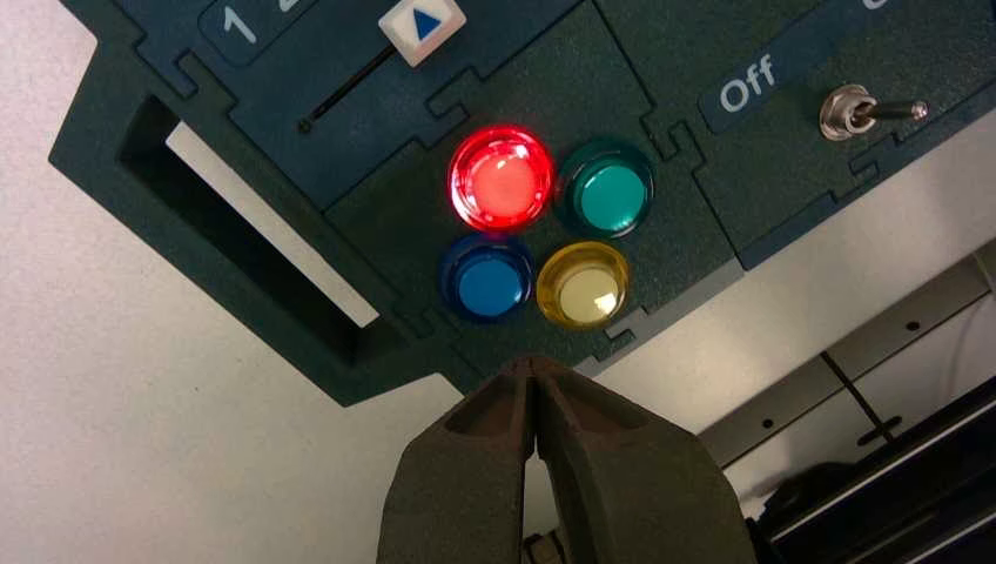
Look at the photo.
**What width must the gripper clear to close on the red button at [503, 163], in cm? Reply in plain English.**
The width across the red button at [503, 163] works out to 3.1 cm.

